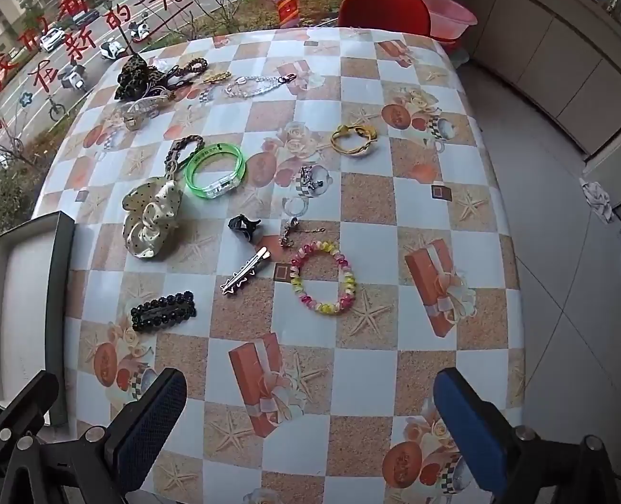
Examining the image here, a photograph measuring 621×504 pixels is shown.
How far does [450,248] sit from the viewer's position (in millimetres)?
305

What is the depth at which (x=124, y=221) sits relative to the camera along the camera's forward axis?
1.005 ft

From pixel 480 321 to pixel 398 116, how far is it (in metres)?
0.30

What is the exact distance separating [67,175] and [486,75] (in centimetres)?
201.2

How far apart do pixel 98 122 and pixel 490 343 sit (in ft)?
2.33

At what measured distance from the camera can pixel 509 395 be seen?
23.6 cm

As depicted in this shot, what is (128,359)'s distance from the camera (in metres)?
0.28

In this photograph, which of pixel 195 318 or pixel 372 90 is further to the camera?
pixel 372 90

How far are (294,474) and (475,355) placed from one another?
0.742 feet

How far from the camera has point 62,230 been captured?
305 mm

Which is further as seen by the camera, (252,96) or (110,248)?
(252,96)

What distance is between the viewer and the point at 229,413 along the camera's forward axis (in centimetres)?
25.5

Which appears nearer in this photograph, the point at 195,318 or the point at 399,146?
the point at 195,318

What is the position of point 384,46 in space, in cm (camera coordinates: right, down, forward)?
(14.1, -40.3, 45.2)

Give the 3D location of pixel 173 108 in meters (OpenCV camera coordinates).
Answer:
(-0.223, -0.244, 0.407)

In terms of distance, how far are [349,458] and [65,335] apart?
39.1 centimetres

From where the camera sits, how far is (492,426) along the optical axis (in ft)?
0.20

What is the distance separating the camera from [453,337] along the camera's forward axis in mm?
271

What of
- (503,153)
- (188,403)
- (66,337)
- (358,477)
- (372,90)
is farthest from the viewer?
(503,153)

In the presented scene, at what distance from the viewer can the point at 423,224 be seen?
0.32m

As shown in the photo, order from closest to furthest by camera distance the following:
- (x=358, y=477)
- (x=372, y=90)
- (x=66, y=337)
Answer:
(x=358, y=477), (x=66, y=337), (x=372, y=90)

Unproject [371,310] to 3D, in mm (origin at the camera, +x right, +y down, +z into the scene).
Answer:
(62, 59, 288)

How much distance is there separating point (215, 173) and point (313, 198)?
0.13 m
